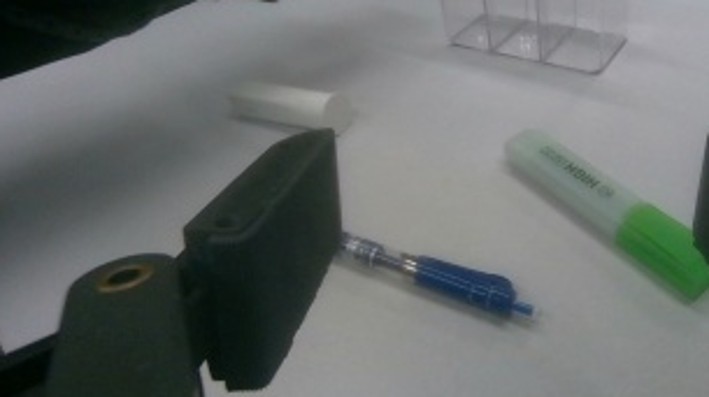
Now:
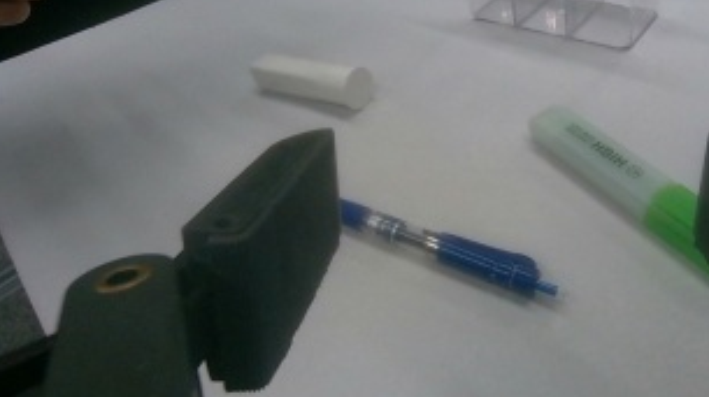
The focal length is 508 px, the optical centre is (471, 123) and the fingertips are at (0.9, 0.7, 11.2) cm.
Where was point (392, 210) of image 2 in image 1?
[370, 235]
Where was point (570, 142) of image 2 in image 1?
[544, 164]
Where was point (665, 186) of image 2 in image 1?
[636, 206]
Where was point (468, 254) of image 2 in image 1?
[446, 276]
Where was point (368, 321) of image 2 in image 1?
[347, 345]
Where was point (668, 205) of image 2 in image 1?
[638, 224]
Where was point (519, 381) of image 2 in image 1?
out of view
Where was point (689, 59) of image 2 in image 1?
[657, 82]
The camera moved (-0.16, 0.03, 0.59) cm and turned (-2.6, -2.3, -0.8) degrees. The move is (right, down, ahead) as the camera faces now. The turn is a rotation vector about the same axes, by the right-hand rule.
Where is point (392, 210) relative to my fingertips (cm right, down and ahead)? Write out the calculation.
Same point in image 1: (370, 235)
Lens distortion: small
With the camera's turn undone = (370, 235) rotated by (2.6, 2.3, 0.8) degrees = (390, 209)
Shift in x = 390 - 392 = -2 px, too small to triangulate
Depth ~ 24.6 cm
Right of the camera = (x - centre x) * depth / focal length = (392 - 471) * 24.6 / 508 = -3.8 cm
Down from the camera = (y - centre y) * depth / focal length = (210 - 123) * 24.6 / 508 = 4.2 cm
Offset = (right, down, depth) - fingertips = (-3.8, 4.2, 24.6) - (0.9, 0.7, 11.2) = (-4.7, 3.5, 13.4) cm
Between the fingers? no
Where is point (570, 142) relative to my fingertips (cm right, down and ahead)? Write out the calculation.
Same point in image 1: (544, 164)
Lens distortion: small
With the camera's turn undone = (544, 164) rotated by (2.6, 2.3, 0.8) degrees = (564, 142)
Shift in x = 564 - 570 = -6 px, too small to triangulate
Depth ~ 24.6 cm
Right of the camera = (x - centre x) * depth / focal length = (570 - 471) * 24.6 / 508 = 4.8 cm
Down from the camera = (y - centre y) * depth / focal length = (142 - 123) * 24.6 / 508 = 0.9 cm
Offset = (right, down, depth) - fingertips = (4.8, 0.9, 24.6) - (0.9, 0.7, 11.2) = (3.9, 0.2, 13.4) cm
Between the fingers? no
